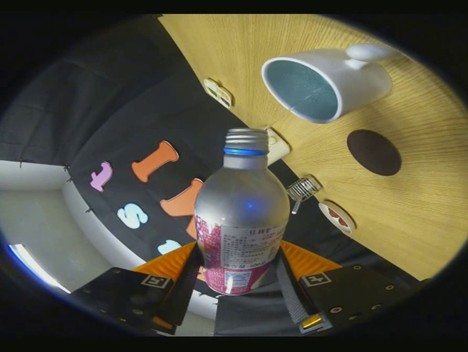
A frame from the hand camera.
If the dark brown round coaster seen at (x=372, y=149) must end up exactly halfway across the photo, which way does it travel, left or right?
left

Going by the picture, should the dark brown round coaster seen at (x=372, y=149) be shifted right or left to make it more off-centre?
right

